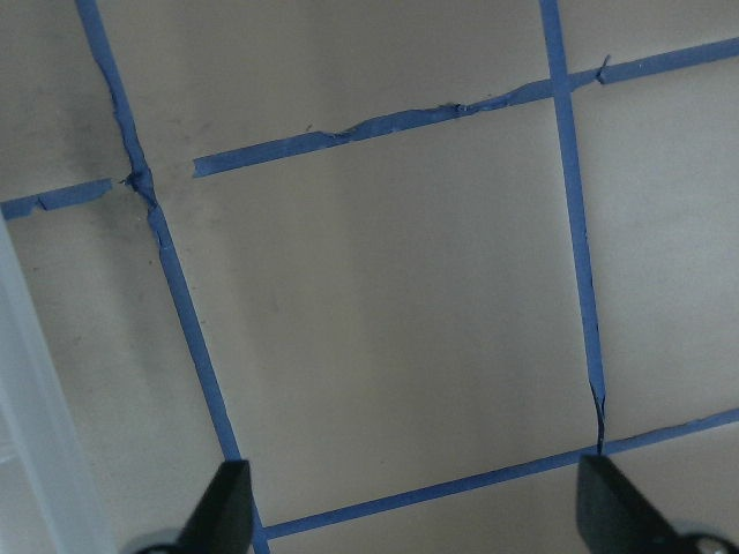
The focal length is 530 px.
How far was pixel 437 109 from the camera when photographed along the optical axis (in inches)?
11.73

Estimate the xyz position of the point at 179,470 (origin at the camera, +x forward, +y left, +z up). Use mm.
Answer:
(338, 125, -125)

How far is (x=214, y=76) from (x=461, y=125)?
0.137 meters

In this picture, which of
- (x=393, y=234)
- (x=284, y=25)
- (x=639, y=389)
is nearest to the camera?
(x=284, y=25)

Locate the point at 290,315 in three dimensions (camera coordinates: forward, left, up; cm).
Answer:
(32.0, 5.2, -2.5)

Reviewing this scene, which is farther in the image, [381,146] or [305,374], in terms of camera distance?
[305,374]

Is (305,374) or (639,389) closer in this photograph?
(305,374)

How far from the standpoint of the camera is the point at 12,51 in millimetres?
272

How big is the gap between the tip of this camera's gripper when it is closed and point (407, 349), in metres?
0.172

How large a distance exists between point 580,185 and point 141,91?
0.251 meters

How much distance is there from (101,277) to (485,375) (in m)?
0.238

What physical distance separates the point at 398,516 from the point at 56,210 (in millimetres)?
284

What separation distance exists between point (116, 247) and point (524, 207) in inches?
9.31

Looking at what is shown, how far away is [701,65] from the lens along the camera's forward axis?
1.000 feet

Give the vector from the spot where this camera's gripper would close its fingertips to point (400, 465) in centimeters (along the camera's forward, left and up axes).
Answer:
(19.1, -0.5, -6.6)

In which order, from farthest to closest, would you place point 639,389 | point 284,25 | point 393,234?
point 639,389 > point 393,234 > point 284,25

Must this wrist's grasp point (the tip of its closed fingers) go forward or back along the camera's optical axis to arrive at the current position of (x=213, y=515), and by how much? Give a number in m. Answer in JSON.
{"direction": "back", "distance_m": 0.043}

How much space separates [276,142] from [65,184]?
0.117 m

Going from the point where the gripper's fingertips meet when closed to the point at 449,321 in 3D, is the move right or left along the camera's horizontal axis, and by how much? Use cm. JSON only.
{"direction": "right", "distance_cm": 3.4}

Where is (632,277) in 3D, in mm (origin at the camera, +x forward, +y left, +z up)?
(333, -160, -3)

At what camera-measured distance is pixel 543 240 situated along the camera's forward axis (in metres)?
0.322

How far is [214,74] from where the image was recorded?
28.4cm

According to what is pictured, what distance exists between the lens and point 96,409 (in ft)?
1.059

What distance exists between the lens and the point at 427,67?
292 mm

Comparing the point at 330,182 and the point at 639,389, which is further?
the point at 639,389

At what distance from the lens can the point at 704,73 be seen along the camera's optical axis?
1.004 ft

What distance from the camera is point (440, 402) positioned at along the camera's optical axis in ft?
1.122
